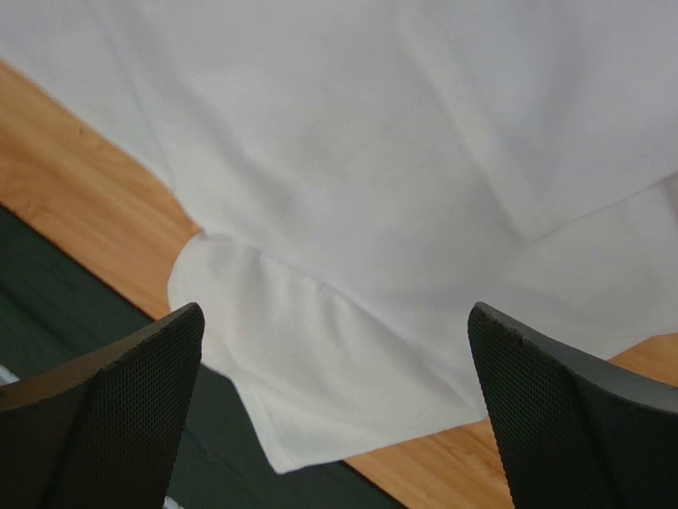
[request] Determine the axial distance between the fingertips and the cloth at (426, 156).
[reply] Close to 9.8 centimetres.
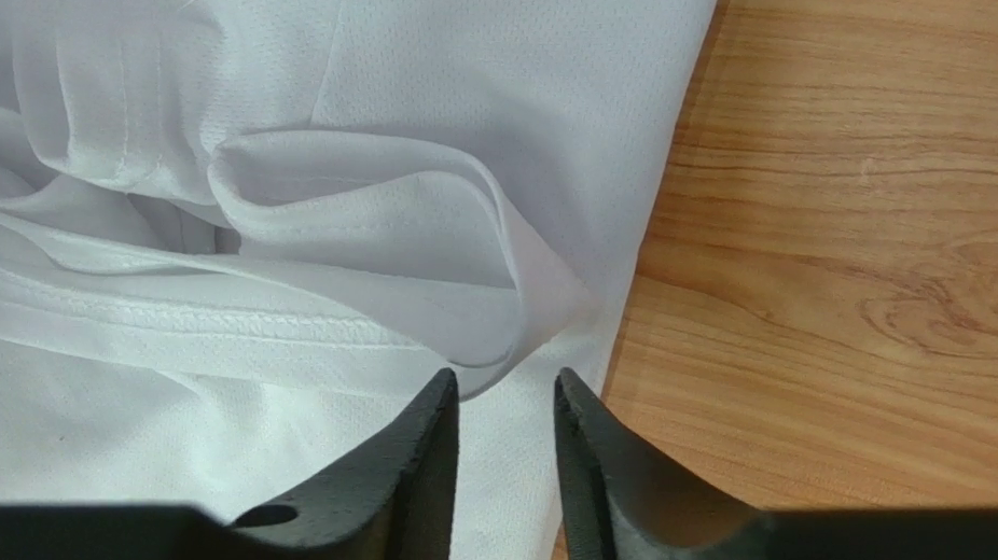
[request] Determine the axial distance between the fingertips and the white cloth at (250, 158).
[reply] Close to 3.6 centimetres.
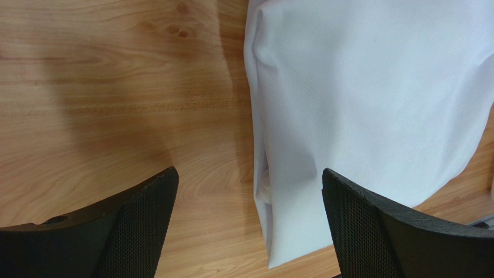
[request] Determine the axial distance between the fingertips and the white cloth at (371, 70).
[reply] Close to 5.5 centimetres.
